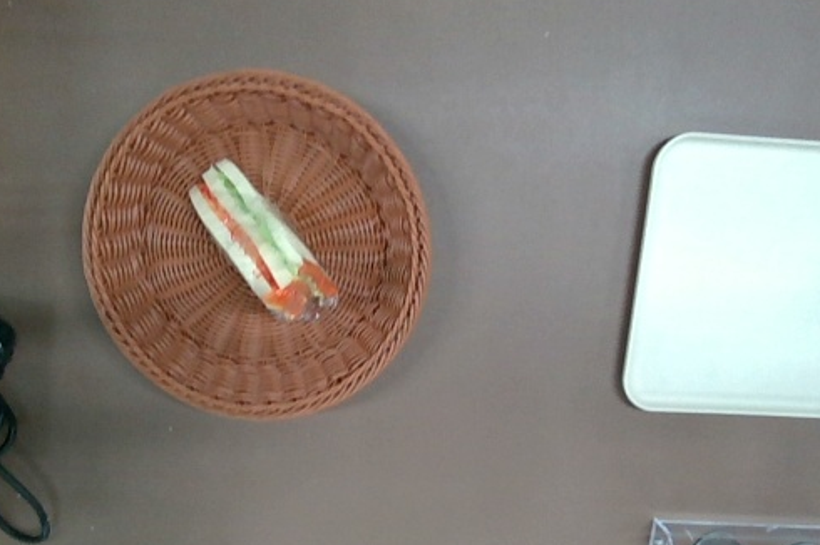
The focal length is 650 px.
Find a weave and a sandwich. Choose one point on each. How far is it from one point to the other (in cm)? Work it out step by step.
Weave: pixel (176, 311), depth ~ 59.9 cm
Sandwich: pixel (261, 239), depth ~ 49.6 cm
Difference in the image plane ~ 11.1 cm
Depth difference = 59.9 - 49.6 = 10.3 cm
Distance = sqrt(difference in the image plane**2 + depth difference**2) = sqrt(11.1**2 + 10.3**2) = 15.1 cm
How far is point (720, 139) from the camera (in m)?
0.59
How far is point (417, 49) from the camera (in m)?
0.57
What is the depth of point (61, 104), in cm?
56.7
